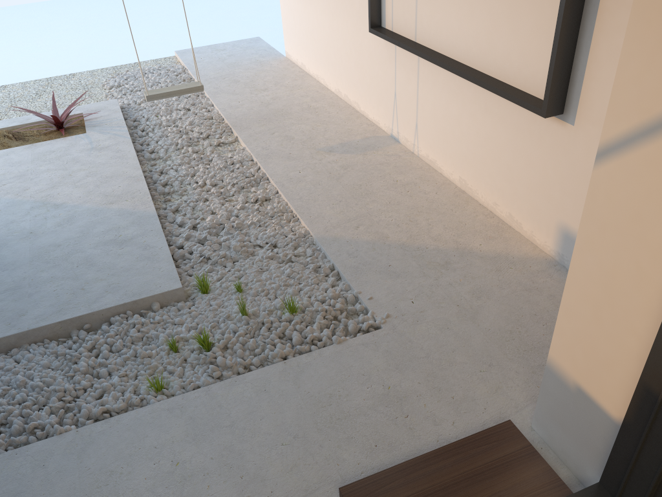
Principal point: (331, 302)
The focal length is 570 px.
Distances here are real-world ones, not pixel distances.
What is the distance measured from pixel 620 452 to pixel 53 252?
3.10 meters

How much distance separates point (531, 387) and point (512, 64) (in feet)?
5.50

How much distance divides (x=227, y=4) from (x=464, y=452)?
1269 cm

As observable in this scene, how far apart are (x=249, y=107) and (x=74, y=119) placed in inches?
62.7

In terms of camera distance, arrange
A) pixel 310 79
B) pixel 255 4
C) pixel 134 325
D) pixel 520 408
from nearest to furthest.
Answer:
pixel 520 408, pixel 134 325, pixel 310 79, pixel 255 4

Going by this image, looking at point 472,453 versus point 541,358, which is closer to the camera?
point 472,453

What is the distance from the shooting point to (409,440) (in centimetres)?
223

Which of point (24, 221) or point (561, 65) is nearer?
point (561, 65)

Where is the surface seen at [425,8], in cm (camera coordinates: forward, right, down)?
(353, 59, -182)

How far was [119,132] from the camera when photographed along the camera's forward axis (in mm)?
4808

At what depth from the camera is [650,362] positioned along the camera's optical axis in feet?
4.99

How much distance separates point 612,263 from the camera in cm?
160

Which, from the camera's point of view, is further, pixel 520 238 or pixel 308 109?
pixel 308 109

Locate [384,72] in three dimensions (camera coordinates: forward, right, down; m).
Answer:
(4.32, 0.41, -1.74)

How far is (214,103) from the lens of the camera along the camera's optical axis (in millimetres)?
5381

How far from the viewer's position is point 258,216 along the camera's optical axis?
3758 millimetres

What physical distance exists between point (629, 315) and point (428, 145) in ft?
8.80

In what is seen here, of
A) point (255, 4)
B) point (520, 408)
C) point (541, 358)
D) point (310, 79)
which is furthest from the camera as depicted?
point (255, 4)

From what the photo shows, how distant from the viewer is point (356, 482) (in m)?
1.98

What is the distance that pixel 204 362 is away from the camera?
2.67m

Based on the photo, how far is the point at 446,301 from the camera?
9.44ft

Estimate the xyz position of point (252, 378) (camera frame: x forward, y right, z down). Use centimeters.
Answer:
(254, -35, 34)

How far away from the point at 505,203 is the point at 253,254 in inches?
59.9
